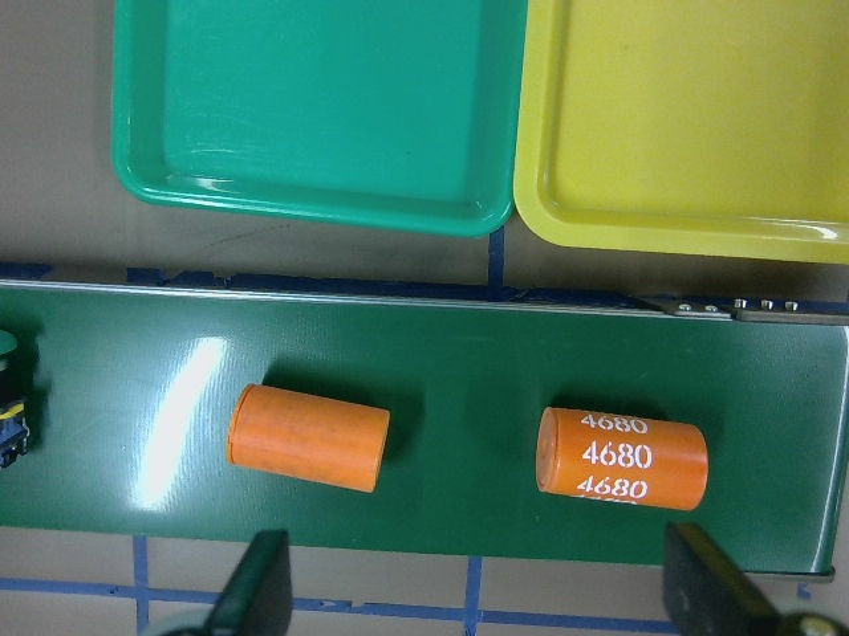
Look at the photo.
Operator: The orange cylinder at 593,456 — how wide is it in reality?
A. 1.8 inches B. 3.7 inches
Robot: A.
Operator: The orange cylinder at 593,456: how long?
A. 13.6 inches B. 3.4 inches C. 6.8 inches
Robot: B.
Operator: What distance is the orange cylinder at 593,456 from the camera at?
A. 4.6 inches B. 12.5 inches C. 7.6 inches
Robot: B.
